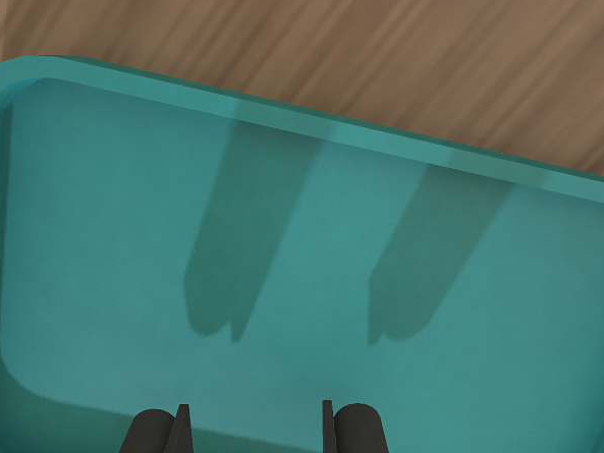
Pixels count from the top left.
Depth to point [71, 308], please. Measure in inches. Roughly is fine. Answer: The depth is 5in.
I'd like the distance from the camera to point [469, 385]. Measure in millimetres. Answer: Depth: 126mm.
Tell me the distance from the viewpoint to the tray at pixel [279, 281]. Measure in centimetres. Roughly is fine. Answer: Roughly 12cm.
